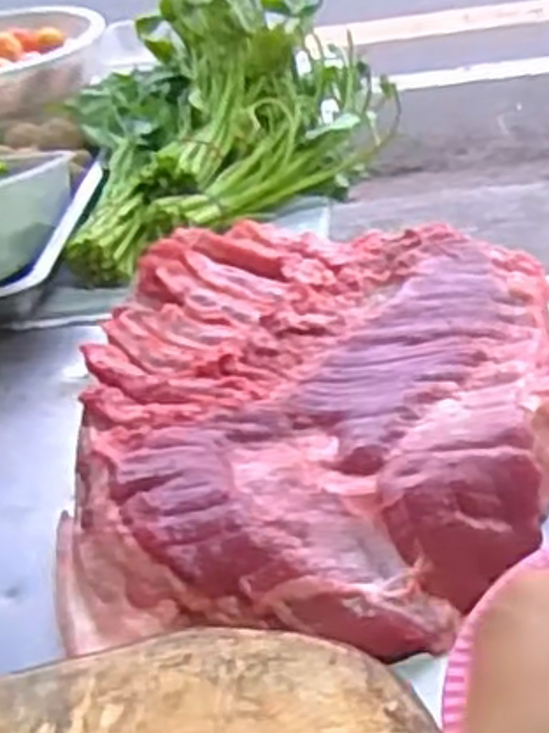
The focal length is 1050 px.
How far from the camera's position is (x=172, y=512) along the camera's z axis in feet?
2.065

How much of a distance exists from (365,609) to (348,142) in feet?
1.894

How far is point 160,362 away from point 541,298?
28.0cm

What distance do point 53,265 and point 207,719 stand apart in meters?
0.553

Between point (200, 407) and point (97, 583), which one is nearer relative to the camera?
point (97, 583)

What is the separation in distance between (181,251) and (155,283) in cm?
3.4

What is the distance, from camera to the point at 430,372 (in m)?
0.700

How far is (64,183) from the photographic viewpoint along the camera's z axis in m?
0.998

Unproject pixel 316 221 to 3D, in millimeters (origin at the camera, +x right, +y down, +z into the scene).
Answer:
(42, -139, 1027)

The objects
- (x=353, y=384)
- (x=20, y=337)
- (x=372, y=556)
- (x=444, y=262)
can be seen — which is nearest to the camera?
(x=372, y=556)

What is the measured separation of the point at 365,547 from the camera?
0.615m

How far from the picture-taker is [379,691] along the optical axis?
46.5 cm

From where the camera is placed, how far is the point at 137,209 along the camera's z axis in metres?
0.980

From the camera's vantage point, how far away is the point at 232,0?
1.066 metres

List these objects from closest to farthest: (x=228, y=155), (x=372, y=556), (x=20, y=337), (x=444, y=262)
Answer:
(x=372, y=556)
(x=444, y=262)
(x=20, y=337)
(x=228, y=155)

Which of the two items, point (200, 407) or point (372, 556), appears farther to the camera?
point (200, 407)

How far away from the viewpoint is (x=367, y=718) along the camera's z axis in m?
0.455

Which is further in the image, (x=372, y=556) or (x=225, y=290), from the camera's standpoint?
(x=225, y=290)

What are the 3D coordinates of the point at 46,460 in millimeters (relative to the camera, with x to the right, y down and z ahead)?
(-162, 68, 780)

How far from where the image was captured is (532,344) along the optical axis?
715 mm

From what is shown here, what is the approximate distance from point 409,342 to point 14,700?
36.3 cm

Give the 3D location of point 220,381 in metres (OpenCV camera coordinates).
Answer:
(-0.036, 0.011, 0.731)

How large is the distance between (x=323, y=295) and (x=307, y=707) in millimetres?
375
